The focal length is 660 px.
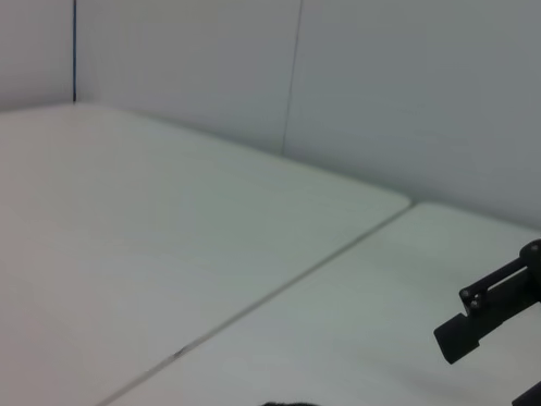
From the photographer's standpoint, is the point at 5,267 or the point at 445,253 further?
the point at 445,253

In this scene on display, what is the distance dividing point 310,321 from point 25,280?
0.764ft

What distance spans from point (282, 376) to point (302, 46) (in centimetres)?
54.9

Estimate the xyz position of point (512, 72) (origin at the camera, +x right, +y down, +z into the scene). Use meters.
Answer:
(0.282, -0.153, 0.781)

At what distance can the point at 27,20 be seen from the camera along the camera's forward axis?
985mm

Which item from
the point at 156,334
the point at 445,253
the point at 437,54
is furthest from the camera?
the point at 437,54

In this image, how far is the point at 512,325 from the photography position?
0.560 meters

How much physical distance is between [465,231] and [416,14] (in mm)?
273

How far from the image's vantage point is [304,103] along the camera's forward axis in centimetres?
91.5

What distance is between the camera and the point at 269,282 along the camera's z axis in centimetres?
58.3

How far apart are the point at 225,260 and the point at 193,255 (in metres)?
0.031

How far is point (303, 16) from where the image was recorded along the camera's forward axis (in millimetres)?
883

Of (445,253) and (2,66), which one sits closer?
(445,253)

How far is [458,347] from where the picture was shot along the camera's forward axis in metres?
0.375

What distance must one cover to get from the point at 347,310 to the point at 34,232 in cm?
30.1

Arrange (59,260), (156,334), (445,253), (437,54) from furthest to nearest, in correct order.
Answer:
(437,54), (445,253), (59,260), (156,334)

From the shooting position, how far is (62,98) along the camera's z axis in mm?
1073

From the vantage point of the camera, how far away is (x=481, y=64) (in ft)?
2.607

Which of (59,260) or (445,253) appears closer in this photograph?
(59,260)

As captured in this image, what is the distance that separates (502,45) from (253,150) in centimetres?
35.6

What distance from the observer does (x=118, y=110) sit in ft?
3.493

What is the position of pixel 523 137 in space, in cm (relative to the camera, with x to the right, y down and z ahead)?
(30.1, -7.8, 79.3)

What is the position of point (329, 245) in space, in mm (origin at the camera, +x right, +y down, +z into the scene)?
(60, 43, 673)
